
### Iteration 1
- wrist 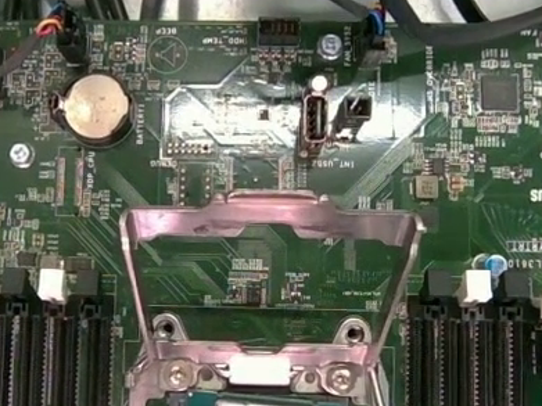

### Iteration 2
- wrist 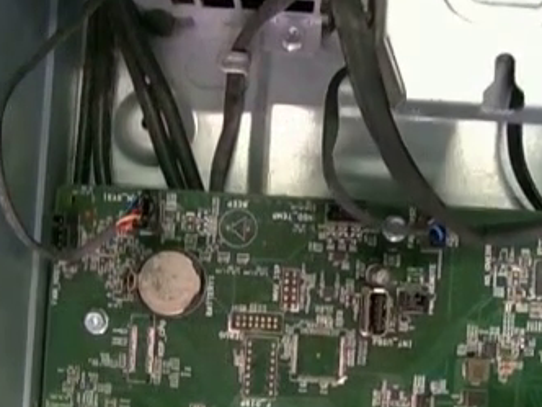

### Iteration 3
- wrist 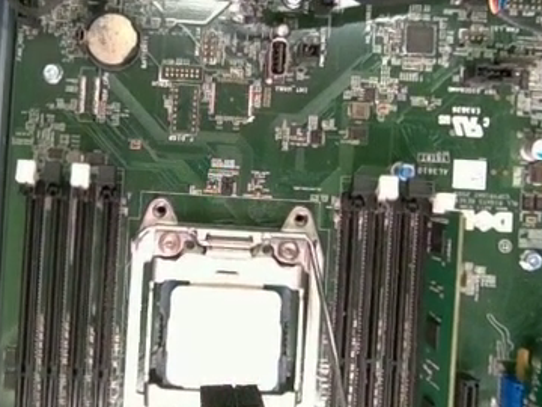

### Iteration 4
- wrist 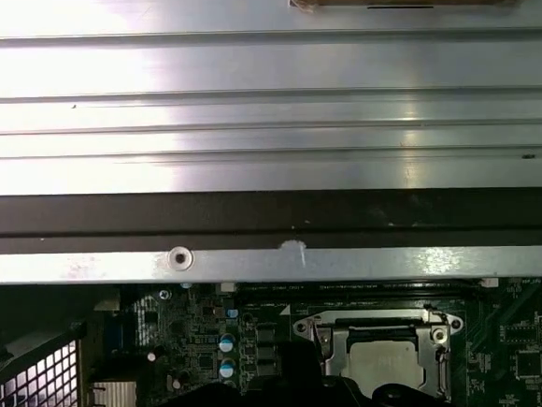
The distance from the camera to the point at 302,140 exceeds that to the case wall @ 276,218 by 18.2 cm.
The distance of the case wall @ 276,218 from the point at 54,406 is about 16.3 cm.
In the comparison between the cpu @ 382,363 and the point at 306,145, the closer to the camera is the cpu @ 382,363.
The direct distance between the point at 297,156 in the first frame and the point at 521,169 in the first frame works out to 6.8 cm.
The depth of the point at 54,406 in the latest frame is 16.6 cm.
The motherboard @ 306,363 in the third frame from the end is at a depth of 20.4 cm.
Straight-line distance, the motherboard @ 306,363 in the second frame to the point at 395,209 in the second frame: 5.7 cm.
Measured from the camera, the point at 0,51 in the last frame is 25.2 cm away.
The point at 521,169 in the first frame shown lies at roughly 17.4 cm from the camera.
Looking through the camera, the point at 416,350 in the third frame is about 24.5 cm away.
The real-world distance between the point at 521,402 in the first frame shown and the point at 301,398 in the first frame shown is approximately 6.3 cm.
